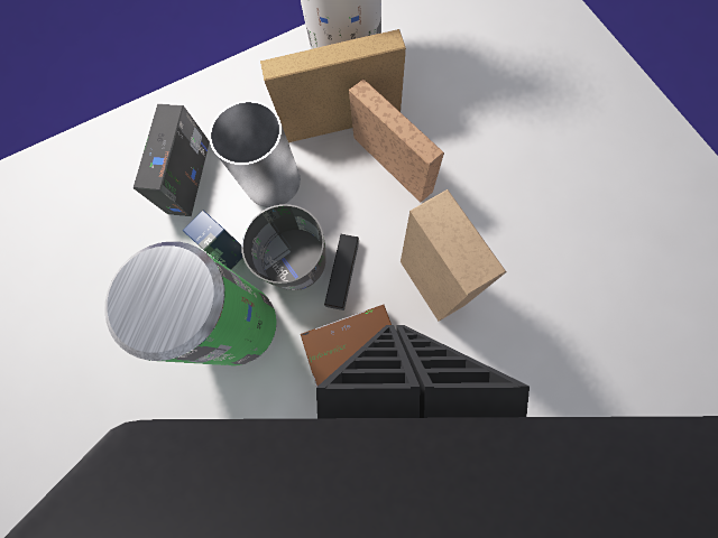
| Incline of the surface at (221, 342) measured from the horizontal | 90 deg |
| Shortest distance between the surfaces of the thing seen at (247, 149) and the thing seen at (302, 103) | 1.4 cm |
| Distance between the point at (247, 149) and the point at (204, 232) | 9.5 cm |
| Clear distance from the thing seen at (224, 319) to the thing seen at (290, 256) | 0.7 cm |
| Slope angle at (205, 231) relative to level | 0 deg |
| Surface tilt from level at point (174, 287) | 0 deg |
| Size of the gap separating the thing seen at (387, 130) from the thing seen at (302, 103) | 0.4 cm |
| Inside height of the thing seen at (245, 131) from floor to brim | 7.4 cm |
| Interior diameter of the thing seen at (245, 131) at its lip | 5.1 cm |
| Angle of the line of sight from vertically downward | 15 deg |
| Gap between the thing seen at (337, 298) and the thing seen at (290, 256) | 0.7 cm |
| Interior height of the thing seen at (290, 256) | 4.2 cm |
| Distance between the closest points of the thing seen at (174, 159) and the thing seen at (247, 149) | 4.0 cm |
